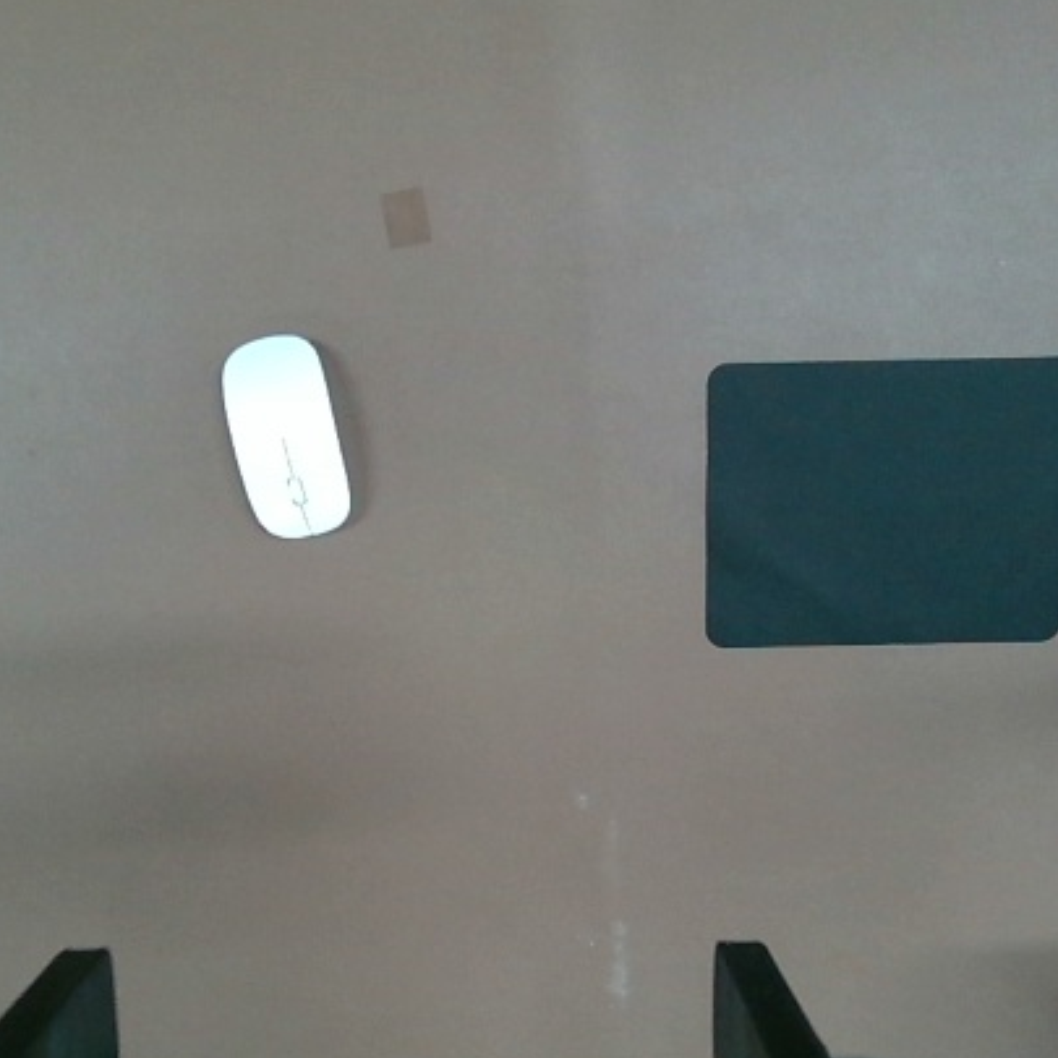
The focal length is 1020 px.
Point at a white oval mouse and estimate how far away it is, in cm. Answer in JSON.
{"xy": [275, 387], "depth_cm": 56.4}
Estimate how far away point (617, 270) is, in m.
0.560
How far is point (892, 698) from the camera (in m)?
0.595
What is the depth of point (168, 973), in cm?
63.1
